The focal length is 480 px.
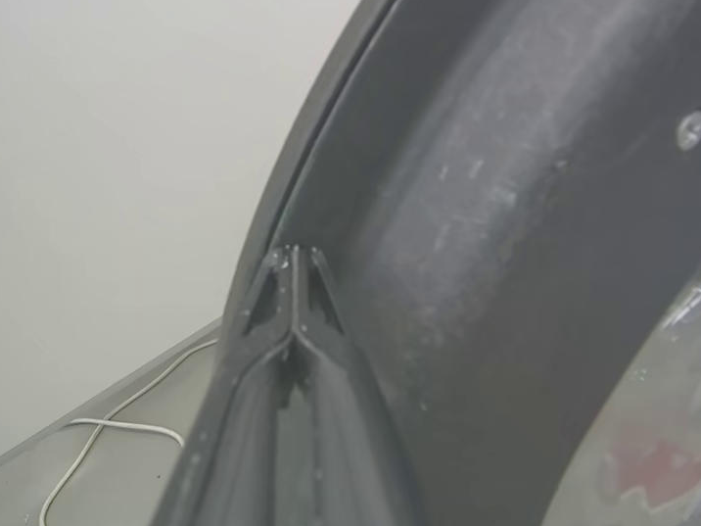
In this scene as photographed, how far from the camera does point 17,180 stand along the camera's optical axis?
57.6cm

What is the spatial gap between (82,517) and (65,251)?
437 millimetres

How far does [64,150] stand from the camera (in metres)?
0.60

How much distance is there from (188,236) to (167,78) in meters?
0.27

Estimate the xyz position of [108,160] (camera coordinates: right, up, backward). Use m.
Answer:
(-0.344, 0.145, -0.648)

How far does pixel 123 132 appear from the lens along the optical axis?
64.3 cm

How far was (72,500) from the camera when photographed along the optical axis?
0.78 metres

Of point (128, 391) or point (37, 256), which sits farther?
point (128, 391)

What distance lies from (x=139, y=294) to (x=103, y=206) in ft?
0.60

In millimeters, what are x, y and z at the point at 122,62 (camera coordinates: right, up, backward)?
(-301, 266, -597)

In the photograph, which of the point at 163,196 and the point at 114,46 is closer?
the point at 114,46

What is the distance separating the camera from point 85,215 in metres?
0.66

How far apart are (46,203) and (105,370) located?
339 millimetres

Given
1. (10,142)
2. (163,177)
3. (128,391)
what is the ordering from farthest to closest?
1. (128,391)
2. (163,177)
3. (10,142)

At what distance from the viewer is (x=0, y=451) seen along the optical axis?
735mm

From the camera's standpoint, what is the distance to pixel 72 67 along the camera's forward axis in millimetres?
558

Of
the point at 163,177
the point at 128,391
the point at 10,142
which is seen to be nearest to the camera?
the point at 10,142

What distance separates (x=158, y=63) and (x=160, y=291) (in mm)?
387

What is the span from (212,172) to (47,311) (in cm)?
33.2

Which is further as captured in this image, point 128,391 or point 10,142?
point 128,391

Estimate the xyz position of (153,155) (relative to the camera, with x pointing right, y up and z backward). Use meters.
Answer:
(-0.296, 0.161, -0.691)

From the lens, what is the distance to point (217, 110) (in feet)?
2.35

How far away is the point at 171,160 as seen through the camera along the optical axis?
718mm
